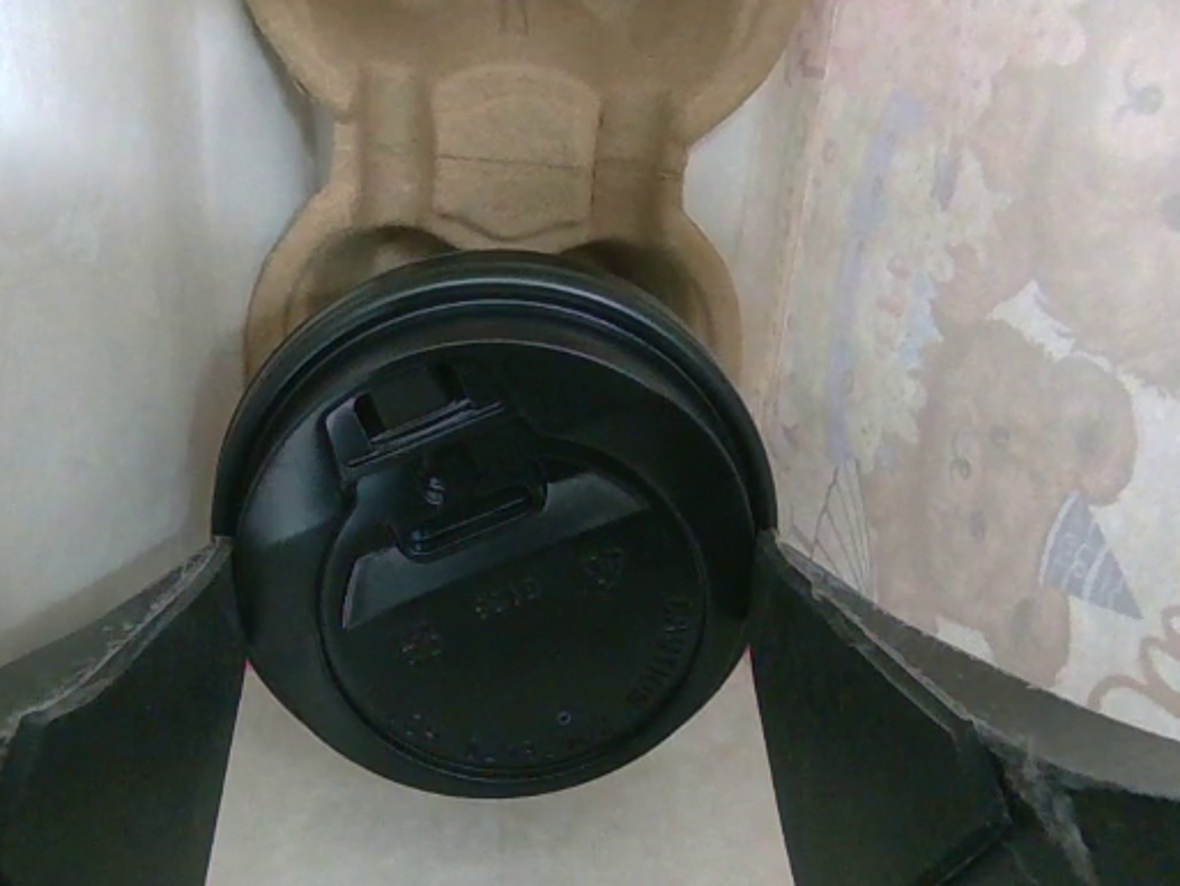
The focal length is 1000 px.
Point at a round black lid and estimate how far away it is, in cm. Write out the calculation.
Location: (491, 512)
Opposite edges: (426, 263), (570, 782)
Size in the image = sqrt((570 - 426)**2 + (782 - 263)**2) = 539 px
Real size ~ 8.3 cm
Depth = focal length * real size / size in the image = 1000 * 8.3 / 539 = 15.4 cm
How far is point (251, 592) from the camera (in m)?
0.142
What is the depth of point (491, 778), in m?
0.157
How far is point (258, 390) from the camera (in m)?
0.142
